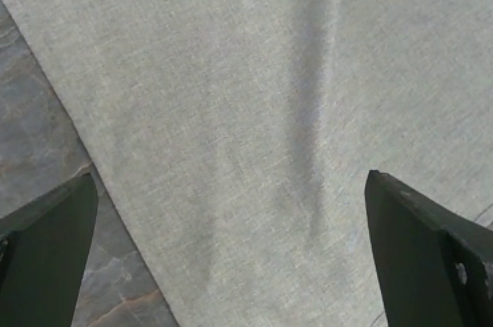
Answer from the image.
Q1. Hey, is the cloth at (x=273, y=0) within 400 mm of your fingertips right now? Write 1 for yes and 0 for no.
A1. 1

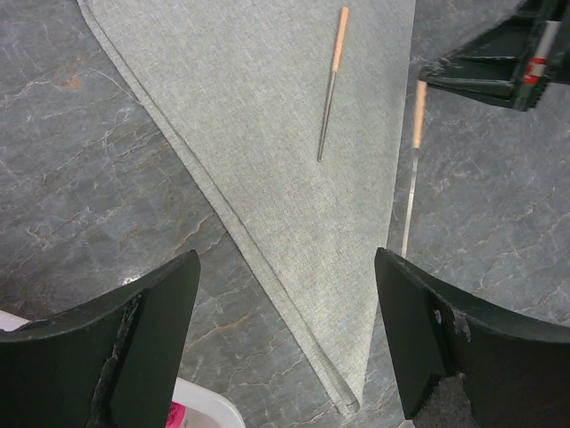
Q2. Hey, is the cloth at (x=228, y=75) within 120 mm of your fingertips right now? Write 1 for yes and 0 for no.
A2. 0

